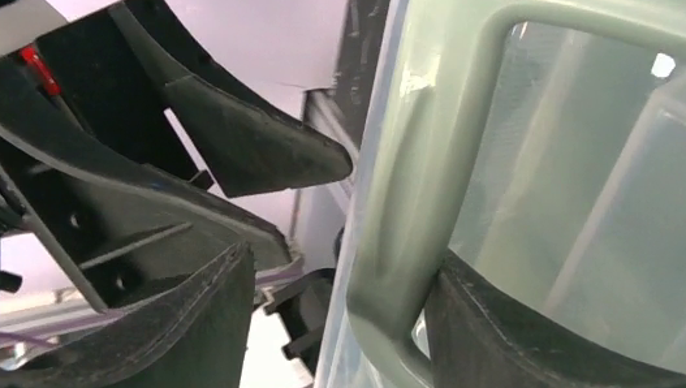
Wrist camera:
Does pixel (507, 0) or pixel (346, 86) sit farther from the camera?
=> That would be pixel (346, 86).
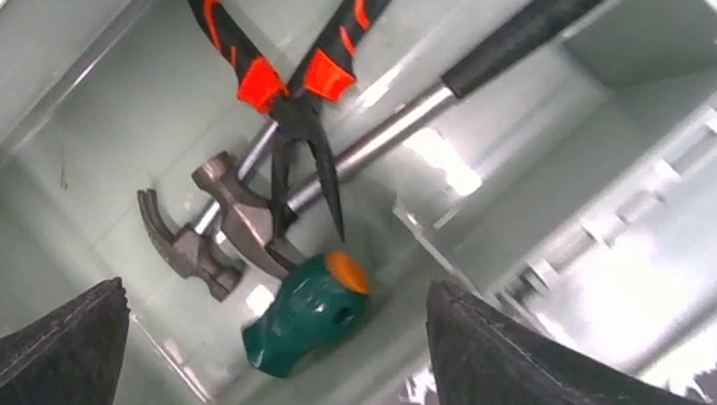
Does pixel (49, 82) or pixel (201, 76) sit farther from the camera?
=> That would be pixel (201, 76).
